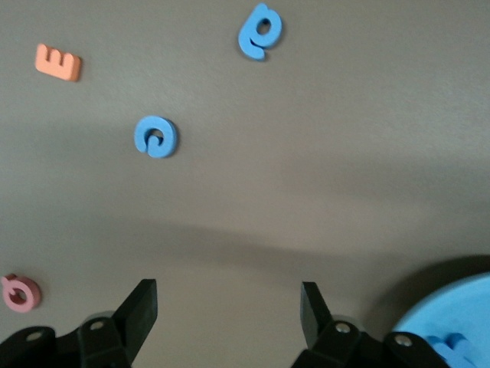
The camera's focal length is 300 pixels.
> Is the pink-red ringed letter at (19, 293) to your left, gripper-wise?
Yes
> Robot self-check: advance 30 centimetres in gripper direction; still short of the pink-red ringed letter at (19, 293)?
No
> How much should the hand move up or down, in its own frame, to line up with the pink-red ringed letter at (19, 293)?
4.9 centimetres down
